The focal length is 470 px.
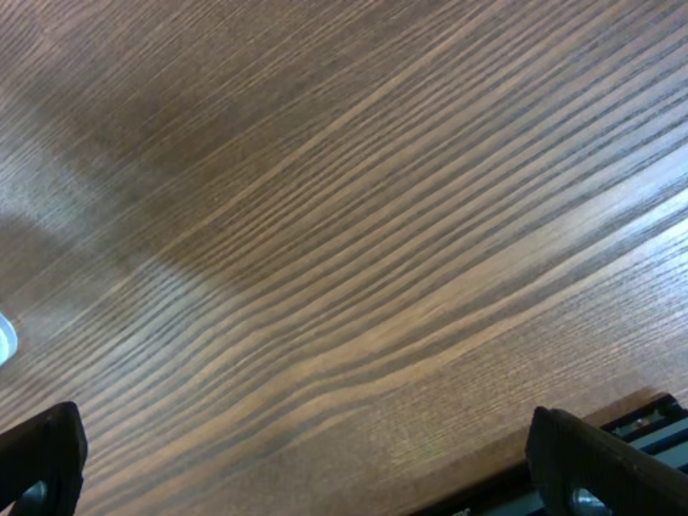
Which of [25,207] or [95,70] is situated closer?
[95,70]

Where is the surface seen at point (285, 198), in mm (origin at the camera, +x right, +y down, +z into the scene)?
(-32, -32, 253)

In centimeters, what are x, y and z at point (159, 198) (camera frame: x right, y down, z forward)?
(-10.5, -3.4, 26.0)

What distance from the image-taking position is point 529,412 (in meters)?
0.275

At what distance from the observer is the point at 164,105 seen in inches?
9.65

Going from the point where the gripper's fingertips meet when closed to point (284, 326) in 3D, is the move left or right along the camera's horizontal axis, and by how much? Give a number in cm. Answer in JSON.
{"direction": "left", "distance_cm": 3.0}

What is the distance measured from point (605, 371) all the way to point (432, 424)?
101 millimetres

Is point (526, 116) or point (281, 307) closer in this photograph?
point (526, 116)

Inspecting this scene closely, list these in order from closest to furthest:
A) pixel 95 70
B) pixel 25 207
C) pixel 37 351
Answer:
pixel 95 70 < pixel 25 207 < pixel 37 351

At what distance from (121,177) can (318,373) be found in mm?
163

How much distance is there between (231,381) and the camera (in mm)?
288

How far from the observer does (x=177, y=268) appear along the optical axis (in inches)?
10.65

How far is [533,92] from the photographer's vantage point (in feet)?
0.751

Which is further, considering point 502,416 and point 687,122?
point 502,416

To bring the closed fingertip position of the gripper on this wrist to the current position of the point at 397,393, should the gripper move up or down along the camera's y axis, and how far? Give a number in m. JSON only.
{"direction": "down", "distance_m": 0.046}

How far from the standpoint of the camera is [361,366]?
0.908 feet

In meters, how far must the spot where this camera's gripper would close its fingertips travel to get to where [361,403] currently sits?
0.197

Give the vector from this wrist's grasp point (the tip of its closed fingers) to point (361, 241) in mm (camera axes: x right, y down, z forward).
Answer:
(15, -44, 161)

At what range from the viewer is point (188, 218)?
0.857 ft

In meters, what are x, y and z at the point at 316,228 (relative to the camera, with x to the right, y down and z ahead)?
(-0.016, -0.016, 0.256)

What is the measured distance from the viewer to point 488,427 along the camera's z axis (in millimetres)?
281

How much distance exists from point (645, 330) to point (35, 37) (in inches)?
14.39

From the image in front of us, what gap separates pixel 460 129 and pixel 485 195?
36mm

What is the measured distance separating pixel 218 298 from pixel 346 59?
0.151 metres

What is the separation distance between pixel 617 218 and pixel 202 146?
0.219 m

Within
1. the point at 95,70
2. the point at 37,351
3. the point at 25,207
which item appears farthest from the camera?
the point at 37,351

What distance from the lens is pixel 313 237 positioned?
258 millimetres
